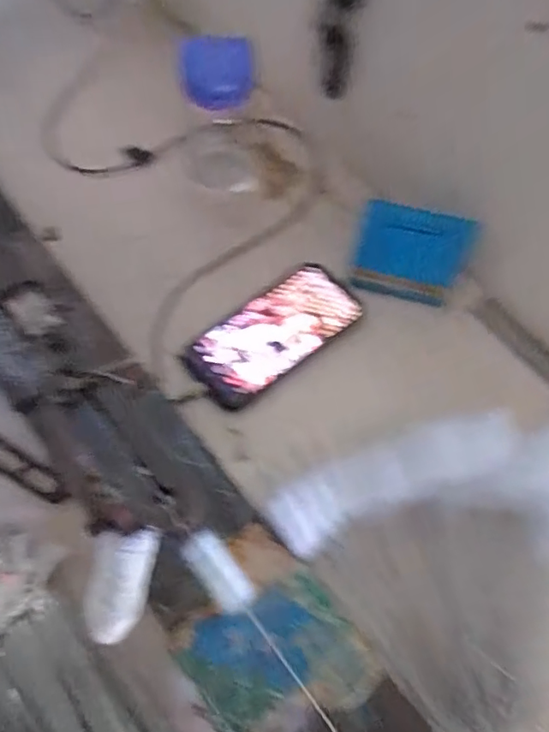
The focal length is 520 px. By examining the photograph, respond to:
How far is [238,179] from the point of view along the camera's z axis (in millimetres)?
572

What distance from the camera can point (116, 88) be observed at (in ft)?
2.08

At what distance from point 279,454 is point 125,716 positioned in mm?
226

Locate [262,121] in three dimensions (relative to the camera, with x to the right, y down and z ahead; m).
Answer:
(-0.016, -0.267, 0.612)

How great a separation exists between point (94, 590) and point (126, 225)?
38.6 cm

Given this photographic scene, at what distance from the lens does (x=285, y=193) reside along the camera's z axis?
589mm

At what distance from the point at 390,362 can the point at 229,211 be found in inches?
9.16

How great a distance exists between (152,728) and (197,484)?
168 mm

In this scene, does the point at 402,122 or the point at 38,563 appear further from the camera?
the point at 402,122

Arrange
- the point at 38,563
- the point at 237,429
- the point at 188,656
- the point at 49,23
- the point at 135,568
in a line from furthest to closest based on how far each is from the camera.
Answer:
the point at 49,23 > the point at 237,429 > the point at 38,563 > the point at 188,656 > the point at 135,568

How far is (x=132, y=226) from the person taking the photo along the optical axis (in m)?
0.55

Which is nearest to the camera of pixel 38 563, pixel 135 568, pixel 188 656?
pixel 135 568

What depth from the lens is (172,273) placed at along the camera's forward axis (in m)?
0.54

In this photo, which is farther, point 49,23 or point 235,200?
point 49,23

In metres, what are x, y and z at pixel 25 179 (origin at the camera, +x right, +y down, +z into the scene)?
(-0.268, -0.197, 0.569)

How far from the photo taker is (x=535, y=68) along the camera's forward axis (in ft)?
1.41

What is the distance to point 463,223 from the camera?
501mm

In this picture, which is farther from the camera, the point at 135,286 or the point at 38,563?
the point at 135,286

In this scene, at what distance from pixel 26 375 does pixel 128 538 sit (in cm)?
19.9

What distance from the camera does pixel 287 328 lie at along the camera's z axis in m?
0.49

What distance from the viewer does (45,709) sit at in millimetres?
318

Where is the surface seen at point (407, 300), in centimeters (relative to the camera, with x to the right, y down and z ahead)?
(12.8, -6.1, 52.9)

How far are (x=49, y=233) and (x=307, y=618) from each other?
1.468 ft
